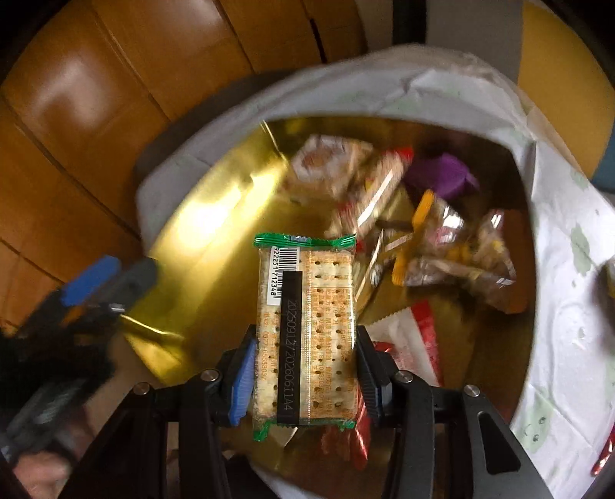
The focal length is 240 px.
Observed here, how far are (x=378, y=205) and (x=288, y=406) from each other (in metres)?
0.13

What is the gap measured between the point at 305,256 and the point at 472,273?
0.09 meters

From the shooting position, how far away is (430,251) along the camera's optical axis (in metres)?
0.13

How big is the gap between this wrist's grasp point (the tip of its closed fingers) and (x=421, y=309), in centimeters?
7.3

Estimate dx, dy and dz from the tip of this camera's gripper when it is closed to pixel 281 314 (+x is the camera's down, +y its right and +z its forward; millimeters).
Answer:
(-16, -12, -24)

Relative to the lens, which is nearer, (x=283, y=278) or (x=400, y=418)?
(x=400, y=418)

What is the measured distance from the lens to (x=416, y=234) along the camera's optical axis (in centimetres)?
13.4

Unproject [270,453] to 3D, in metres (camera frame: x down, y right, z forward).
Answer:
(0.124, -0.023, 0.120)

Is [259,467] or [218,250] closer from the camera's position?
[259,467]

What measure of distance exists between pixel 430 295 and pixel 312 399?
102mm

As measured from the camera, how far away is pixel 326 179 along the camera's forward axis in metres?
0.18

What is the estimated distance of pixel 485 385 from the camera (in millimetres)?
100

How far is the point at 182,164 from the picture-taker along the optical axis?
13.64 inches

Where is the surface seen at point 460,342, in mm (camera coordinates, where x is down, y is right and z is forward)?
(47, 98, 121)

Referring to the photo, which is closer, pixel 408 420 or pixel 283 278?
pixel 408 420

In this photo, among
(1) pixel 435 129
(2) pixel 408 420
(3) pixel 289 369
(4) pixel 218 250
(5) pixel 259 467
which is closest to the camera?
(2) pixel 408 420

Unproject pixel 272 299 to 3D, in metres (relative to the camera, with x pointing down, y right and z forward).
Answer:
(0.014, -0.015, 0.109)

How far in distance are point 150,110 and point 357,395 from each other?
35.12 inches

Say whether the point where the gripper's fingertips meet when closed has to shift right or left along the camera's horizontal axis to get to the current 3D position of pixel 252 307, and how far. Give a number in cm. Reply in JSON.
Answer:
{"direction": "left", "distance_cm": 4.2}

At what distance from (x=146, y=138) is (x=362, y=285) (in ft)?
2.75

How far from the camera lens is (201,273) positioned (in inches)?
8.15

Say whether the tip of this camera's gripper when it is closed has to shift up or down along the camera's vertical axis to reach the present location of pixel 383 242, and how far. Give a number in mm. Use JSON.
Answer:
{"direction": "up", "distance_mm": 53}

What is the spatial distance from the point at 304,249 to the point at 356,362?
6.0 centimetres

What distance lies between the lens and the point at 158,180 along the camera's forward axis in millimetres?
349

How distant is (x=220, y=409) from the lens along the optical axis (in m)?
0.07

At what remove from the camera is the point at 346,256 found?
0.12 m

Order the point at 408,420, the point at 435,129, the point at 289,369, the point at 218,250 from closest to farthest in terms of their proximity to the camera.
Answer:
1. the point at 408,420
2. the point at 289,369
3. the point at 435,129
4. the point at 218,250
